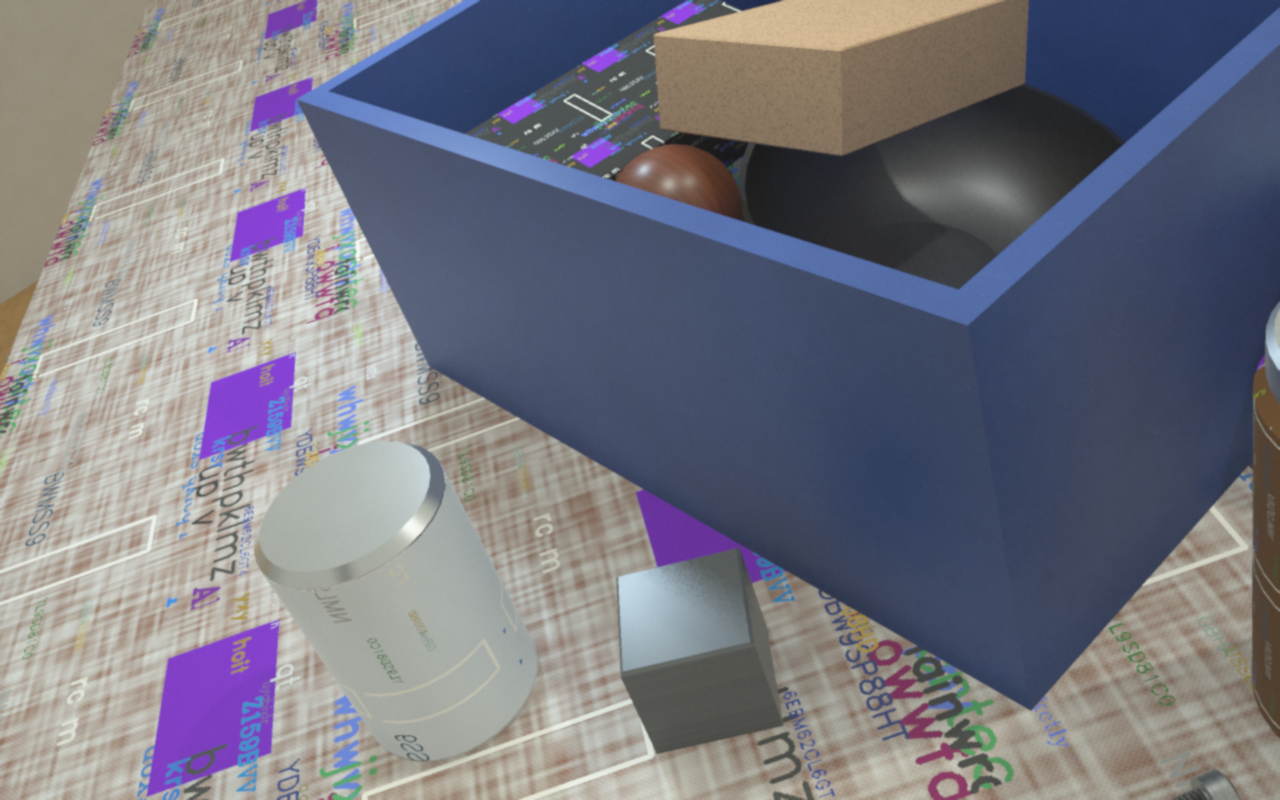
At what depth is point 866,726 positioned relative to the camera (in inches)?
17.97

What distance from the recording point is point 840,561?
482 millimetres

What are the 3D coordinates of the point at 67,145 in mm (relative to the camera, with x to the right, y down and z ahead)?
(-1450, -645, 3228)

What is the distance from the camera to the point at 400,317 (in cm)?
77.5

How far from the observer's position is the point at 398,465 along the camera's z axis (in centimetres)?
46.9

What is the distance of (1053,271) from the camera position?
1.180ft

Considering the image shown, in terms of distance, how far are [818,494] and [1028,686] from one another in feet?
0.32

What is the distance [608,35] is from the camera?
71.5 cm

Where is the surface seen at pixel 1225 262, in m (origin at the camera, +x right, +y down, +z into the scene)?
(0.196, -0.046, 0.428)

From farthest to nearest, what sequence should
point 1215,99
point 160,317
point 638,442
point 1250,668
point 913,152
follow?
point 160,317, point 913,152, point 638,442, point 1250,668, point 1215,99

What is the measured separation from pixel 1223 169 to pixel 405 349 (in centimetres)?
47.0

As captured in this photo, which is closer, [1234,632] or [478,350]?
[1234,632]

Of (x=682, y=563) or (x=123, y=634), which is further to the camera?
(x=123, y=634)

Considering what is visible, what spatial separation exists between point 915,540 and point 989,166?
0.935ft

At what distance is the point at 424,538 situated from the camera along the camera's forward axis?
444 mm

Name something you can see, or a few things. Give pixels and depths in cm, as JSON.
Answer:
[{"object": "block", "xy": [696, 652], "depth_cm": 44.2}, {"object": "box", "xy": [837, 69], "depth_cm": 48.3}]

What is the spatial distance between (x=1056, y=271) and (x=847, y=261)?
0.06m

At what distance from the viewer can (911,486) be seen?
1.350 feet
